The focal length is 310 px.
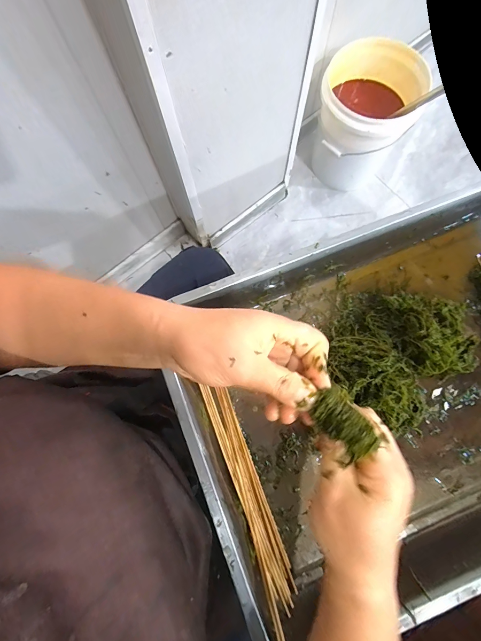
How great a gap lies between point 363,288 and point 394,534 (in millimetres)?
307

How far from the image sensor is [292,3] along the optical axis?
0.554 m

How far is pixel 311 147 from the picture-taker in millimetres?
1154

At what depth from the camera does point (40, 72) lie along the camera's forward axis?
50.9cm

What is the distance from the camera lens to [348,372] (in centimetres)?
38.5

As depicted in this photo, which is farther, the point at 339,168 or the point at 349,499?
the point at 339,168

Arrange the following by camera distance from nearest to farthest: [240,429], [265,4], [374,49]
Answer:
[240,429] → [265,4] → [374,49]

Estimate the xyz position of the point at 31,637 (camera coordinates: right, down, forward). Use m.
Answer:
(-0.103, 0.156, 0.155)

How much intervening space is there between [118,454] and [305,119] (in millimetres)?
1316

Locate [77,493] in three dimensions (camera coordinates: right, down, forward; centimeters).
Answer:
(-10.8, 11.5, 20.9)

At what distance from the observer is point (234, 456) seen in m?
0.382

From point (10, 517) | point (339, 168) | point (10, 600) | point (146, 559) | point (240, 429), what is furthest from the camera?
point (339, 168)

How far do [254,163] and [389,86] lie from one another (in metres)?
0.550

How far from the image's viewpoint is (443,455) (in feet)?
1.296

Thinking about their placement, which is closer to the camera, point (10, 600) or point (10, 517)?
point (10, 600)

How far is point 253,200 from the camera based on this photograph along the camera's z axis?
107.1 cm

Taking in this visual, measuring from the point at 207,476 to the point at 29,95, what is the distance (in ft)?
2.161

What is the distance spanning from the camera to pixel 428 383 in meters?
0.411

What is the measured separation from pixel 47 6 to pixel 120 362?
50.3cm

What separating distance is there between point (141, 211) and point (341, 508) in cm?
92.2

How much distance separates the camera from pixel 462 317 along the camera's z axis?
15.56 inches

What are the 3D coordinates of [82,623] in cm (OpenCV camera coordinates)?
(-9.2, 17.5, 18.2)

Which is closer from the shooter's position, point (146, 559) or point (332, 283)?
point (146, 559)
